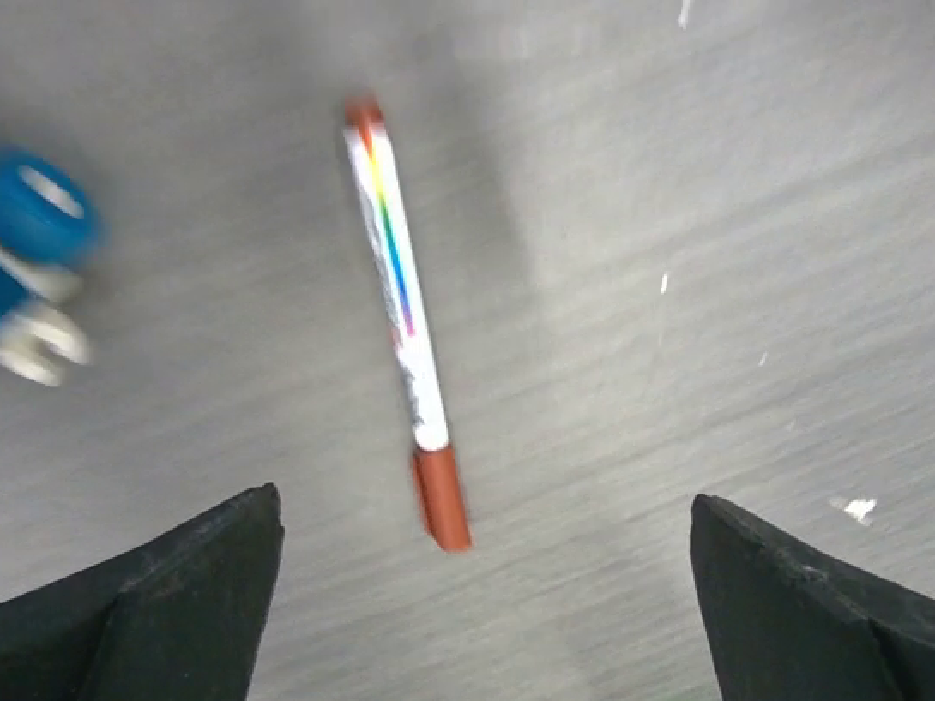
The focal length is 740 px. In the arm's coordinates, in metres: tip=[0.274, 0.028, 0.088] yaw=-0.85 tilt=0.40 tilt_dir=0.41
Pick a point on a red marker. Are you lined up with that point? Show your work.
Red marker: pixel (400, 309)
Where the gripper would land: (451, 342)
Error right in the picture ~ -0.015 m
Error up in the picture ~ 0.013 m
Picture right, in the arm's axes = (cos(yaw), sin(yaw)) = (cos(-0.85), sin(-0.85)) = (0.660, -0.751)
Picture up, in the arm's axes = (-sin(yaw), cos(yaw)) = (0.751, 0.660)
Move = error right * picture right + error up * picture up = -0.015 * (0.660, -0.751) + 0.013 * (0.751, 0.660) = (0.000, 0.020) m
Target = tip + move = (0.274, 0.028) + (0.000, 0.020) = (0.274, 0.048) m
Distance to move = sqrt(0.000**2 + 0.020**2) = 0.02000 m
Lined up (within 0.02 m)? 0.02000 >= 0.02, so no
